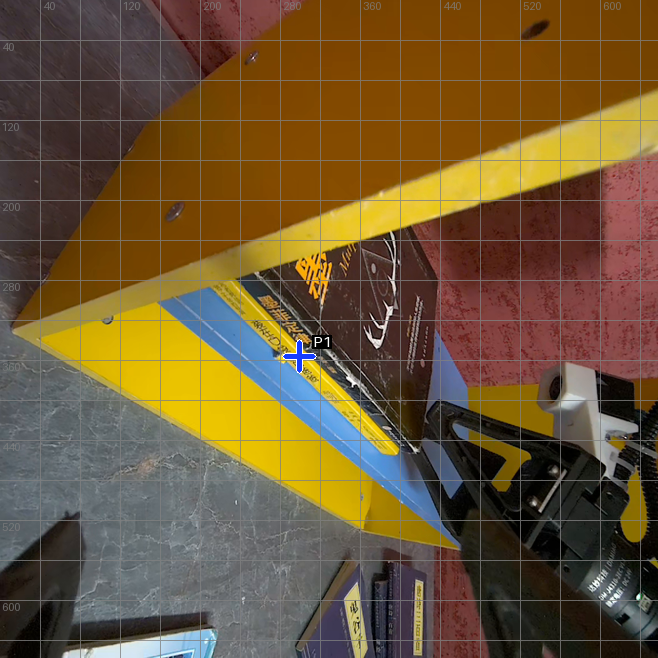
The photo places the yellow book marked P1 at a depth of 19.9 cm.
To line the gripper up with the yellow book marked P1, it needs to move 1.6 cm right.
